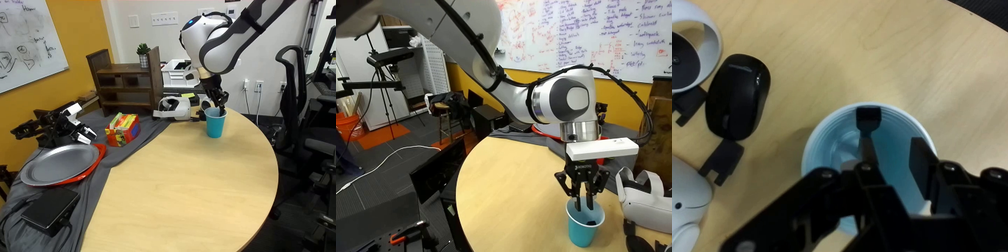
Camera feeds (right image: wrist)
Looking at this photo, what's the depth of the black marker seen at <868, 117>, in inches? Just the number.
=> 7.6
At what distance from the camera does the spot at <751, 46> appear, in inches? Just the number.
=> 12.7
Estimate, in the real 3D scene, the distance from the black mouse seen at <737, 96> to the black marker seen at <868, 117>. (Unit: inches) Just the number.
=> 6.4
Is the black mouse seen at <737, 96> or the spot at <965, 2> the nearer one?
=> black mouse seen at <737, 96>
depth of the spot at <968, 159>
(Unit: inches) Just the number.
=> 12.1
For this image, determine the depth of the spot at <858, 47>. (Unit: inches) Just the number.
=> 12.6
Report the depth value at the spot at <707, 149>. (Unit: inches) Just the number.
=> 12.4
